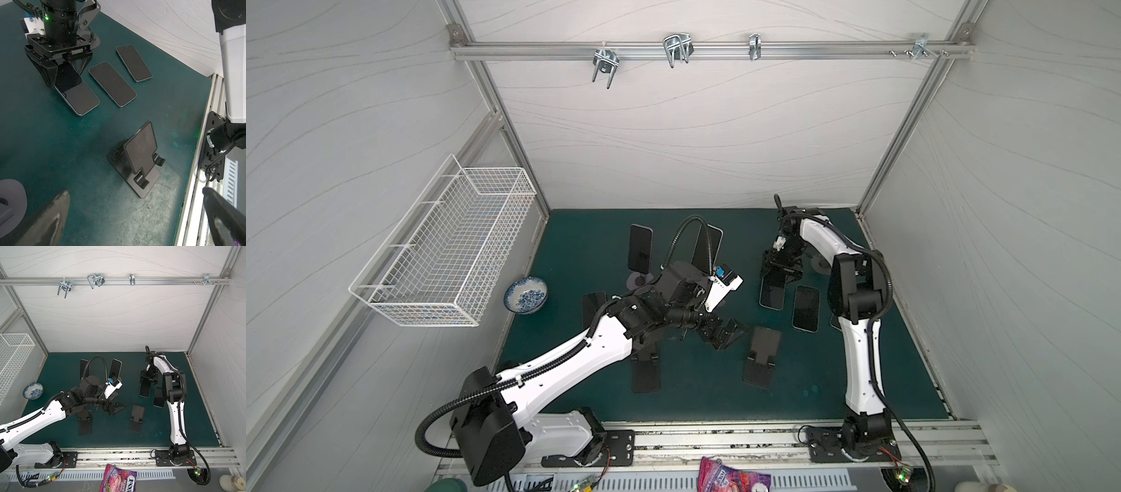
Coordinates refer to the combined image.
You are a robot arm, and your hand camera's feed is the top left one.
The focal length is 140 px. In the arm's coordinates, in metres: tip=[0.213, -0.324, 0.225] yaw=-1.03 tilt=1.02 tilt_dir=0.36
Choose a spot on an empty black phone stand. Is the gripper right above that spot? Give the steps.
Empty black phone stand: pixel (140, 157)
Spot straight below the gripper: (107, 202)
Offset right in the picture: about 0.042 m
Offset up in the picture: about 0.061 m
Picture right, in the arm's axes = (cos(yaw), sin(yaw)) = (cos(-1.03), sin(-1.03)) = (0.515, -0.857)
Picture up, in the arm's axes = (-sin(yaw), cos(yaw)) = (0.857, 0.515)
Move = offset right * picture right + offset up * picture up = 0.042 * (0.515, -0.857) + 0.061 * (0.857, 0.515) = (0.074, -0.005) m
New position = tip + move = (0.213, -0.324) + (0.074, -0.005) = (0.287, -0.329) m
Distance to move = sqrt(0.074^2 + (-0.005)^2) = 0.074 m
Lined up (within 0.02 m)? 0.074 >= 0.02, so no
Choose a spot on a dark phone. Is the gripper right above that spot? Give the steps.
Dark phone: pixel (78, 95)
Spot straight below the gripper: (107, 202)
Offset right in the picture: about -0.095 m
Offset up in the picture: about 0.219 m
Picture right, in the arm's axes = (cos(yaw), sin(yaw)) = (cos(-1.03), sin(-1.03)) = (0.515, -0.857)
Picture up, in the arm's axes = (-sin(yaw), cos(yaw)) = (0.857, 0.515)
Move = offset right * picture right + offset up * picture up = -0.095 * (0.515, -0.857) + 0.219 * (0.857, 0.515) = (0.139, 0.194) m
New position = tip + move = (0.213, -0.324) + (0.139, 0.194) = (0.352, -0.130) m
Distance to move = sqrt(0.139^2 + 0.194^2) = 0.239 m
Lined up (within 0.02 m)? 0.239 >= 0.02, so no
